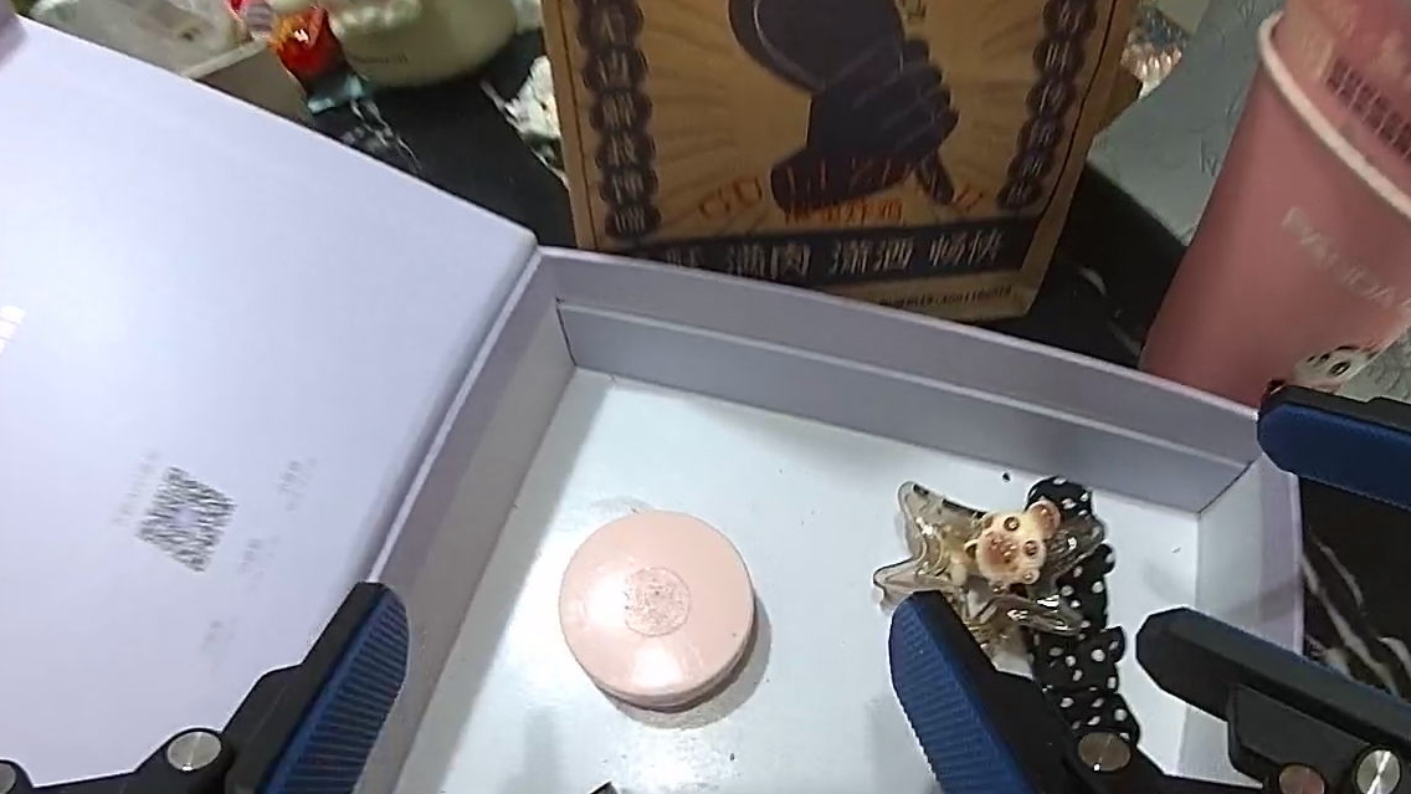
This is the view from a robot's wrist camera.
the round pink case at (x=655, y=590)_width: 0.048 m
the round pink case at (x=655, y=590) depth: 0.187 m
